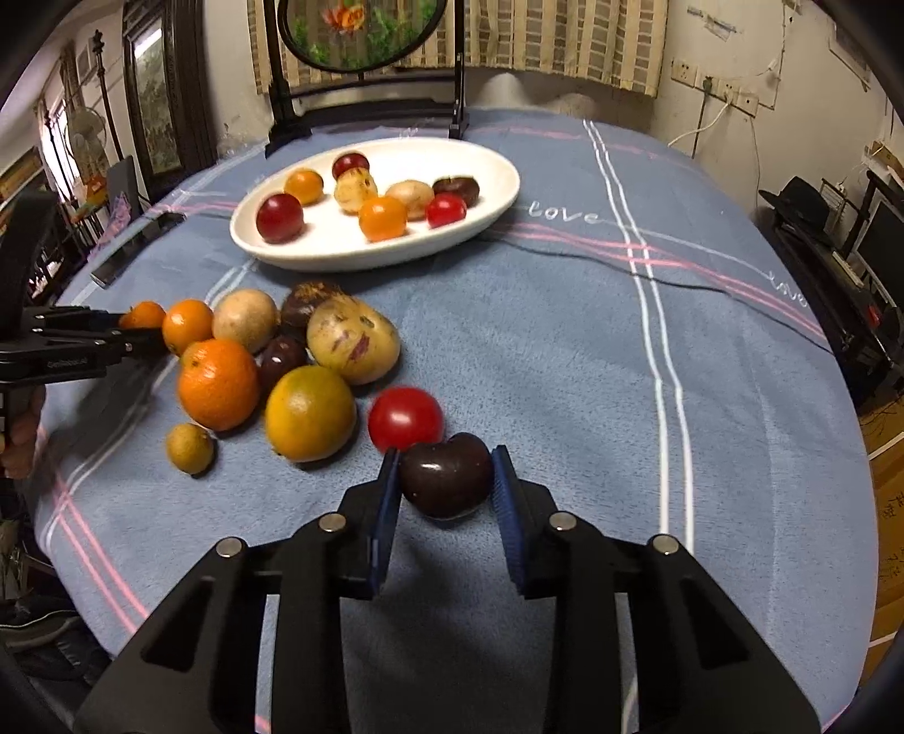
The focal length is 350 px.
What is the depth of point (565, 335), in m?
0.185
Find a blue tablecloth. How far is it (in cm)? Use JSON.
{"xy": [537, 350], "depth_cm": 17.9}
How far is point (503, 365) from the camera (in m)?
0.173
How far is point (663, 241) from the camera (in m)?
0.242
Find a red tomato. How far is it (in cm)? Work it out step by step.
Pixel: (405, 419)
Opposite edges: (367, 426), (441, 408)
Span in the image = sqrt((441 - 367)^2 + (426 - 408)^2) = 76 px
Physical span ≈ 3.0 cm
Distance = focal length * physical span / span in the image = 350 * 3.0 / 76 = 13.8 cm
